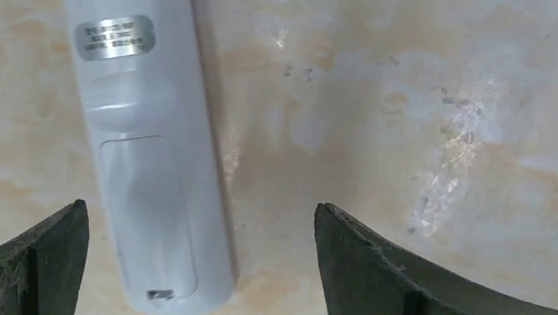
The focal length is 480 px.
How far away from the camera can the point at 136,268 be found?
168mm

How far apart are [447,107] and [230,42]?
76mm

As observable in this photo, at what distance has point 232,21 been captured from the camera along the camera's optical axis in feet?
0.537

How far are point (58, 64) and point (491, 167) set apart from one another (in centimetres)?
16.0

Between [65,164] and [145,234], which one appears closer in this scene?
[145,234]

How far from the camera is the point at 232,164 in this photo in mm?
178

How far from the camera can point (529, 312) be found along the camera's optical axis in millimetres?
79

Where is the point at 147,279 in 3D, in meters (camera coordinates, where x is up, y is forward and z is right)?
(-0.044, 0.168, -0.048)

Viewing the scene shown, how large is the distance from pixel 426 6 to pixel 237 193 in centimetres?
9.1

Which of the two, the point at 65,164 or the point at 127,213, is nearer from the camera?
the point at 127,213

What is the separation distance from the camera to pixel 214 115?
174 mm

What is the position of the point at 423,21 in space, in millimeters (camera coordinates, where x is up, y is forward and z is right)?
(44, 159, 46)

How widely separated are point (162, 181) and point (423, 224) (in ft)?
0.309

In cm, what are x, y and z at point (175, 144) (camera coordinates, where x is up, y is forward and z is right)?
(0.4, 15.8, -3.5)

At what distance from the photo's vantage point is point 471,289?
91 millimetres

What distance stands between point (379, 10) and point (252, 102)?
52 mm

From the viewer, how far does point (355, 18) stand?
16.0 centimetres

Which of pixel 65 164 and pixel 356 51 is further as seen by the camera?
pixel 65 164

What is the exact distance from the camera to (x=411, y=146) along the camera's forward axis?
0.561ft

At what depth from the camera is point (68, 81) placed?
17.4 cm

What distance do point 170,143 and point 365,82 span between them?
69 millimetres
